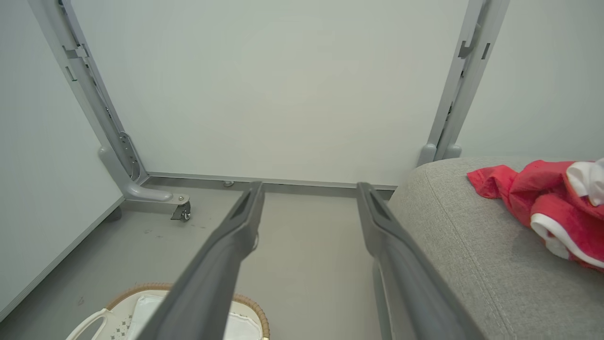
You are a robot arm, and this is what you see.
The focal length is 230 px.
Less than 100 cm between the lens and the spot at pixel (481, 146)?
yes
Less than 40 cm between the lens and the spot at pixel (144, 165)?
no
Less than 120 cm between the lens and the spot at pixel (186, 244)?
yes
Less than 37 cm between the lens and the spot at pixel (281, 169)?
no
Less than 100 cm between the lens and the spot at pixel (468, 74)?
yes
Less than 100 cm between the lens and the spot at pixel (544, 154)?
yes
